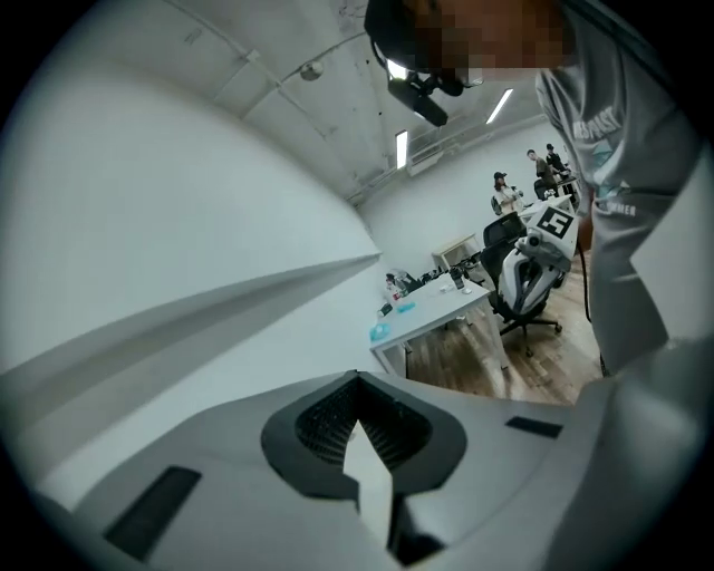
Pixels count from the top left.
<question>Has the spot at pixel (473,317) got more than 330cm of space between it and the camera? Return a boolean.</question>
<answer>False</answer>
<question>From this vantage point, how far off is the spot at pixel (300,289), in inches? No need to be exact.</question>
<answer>About 38in.</answer>
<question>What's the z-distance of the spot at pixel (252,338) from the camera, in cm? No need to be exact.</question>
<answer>Maybe 55cm.</answer>
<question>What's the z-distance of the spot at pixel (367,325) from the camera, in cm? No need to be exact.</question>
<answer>163cm or so.</answer>
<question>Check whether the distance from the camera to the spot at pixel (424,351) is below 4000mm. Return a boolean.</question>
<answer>True</answer>
